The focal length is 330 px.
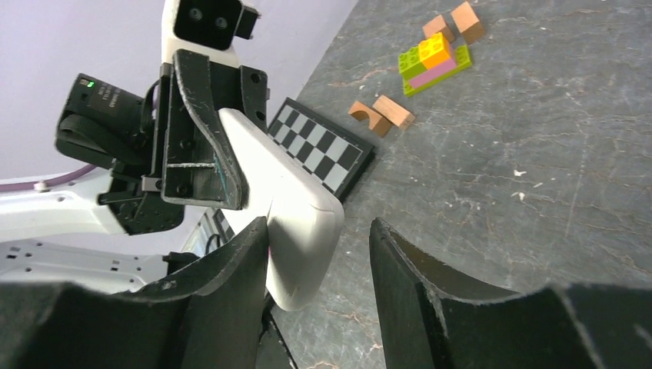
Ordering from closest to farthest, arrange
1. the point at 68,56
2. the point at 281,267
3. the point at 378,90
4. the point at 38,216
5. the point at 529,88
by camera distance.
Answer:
the point at 281,267 < the point at 38,216 < the point at 529,88 < the point at 378,90 < the point at 68,56

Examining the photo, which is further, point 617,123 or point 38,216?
point 38,216

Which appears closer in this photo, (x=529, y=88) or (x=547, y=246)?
(x=547, y=246)

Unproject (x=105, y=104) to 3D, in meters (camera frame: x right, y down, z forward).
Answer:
(-0.175, -0.065, 0.264)

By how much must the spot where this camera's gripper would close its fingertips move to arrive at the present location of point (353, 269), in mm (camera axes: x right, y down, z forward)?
(39, 93, 285)

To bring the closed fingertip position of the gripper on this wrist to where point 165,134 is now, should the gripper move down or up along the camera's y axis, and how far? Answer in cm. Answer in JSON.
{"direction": "up", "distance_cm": 5.1}

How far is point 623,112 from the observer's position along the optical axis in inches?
11.42

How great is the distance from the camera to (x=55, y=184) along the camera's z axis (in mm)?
321

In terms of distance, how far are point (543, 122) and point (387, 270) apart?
0.319 metres

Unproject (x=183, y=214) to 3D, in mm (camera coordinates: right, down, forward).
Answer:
(-147, 30, 346)

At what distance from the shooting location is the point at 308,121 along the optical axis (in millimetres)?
611

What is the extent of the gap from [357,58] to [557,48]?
0.333 metres

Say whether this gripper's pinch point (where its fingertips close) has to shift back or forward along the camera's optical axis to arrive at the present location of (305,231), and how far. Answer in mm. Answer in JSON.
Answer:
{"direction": "back", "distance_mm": 24}

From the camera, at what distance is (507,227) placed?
32.2 cm

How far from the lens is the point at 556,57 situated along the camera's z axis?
13.81 inches

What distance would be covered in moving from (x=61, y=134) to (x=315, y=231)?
0.829ft

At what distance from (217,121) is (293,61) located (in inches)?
24.32

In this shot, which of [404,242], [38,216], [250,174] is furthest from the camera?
[38,216]

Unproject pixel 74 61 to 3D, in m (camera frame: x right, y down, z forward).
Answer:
(-0.439, -0.218, 0.580)

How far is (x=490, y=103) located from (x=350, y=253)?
0.253 meters

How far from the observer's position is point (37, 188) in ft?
1.032

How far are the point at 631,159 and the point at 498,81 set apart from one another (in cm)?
16.1

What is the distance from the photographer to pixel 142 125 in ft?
0.896

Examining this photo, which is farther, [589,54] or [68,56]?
[68,56]

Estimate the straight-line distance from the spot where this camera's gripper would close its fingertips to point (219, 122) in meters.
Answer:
0.096

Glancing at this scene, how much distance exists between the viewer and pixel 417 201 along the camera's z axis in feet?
1.333

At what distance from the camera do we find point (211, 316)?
0.068m
